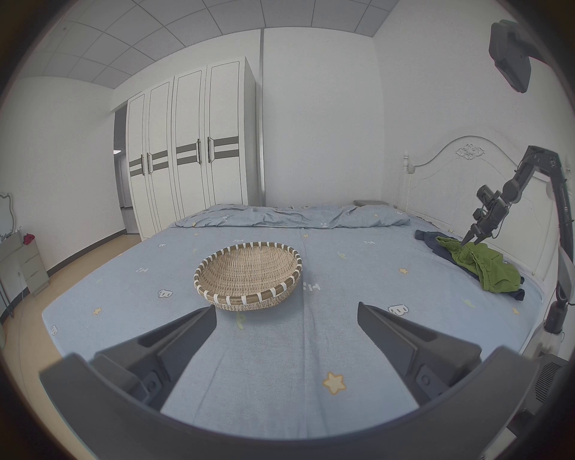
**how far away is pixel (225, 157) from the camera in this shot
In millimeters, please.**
Roughly 1271 millimeters

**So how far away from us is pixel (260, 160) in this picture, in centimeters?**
Roughly 173.1 centimeters

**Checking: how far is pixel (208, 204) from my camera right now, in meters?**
Roughly 1.420 meters

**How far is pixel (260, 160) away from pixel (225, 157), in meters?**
Roughly 0.546 meters

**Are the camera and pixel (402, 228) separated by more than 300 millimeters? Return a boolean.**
True

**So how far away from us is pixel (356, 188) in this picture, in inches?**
Roughly 71.9 inches

